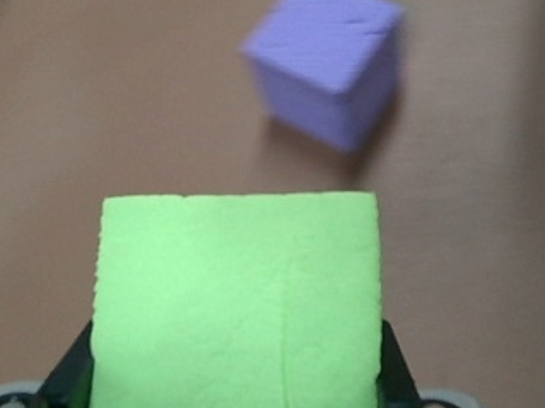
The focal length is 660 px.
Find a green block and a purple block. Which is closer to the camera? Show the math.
Green block: pixel (240, 313), depth ≈ 13.2 cm
Purple block: pixel (323, 48), depth ≈ 33.3 cm
Compare the depths: 13.2 < 33.3
Closer to the camera: green block
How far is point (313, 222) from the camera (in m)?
0.139
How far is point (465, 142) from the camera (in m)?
0.360
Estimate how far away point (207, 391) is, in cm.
12.7
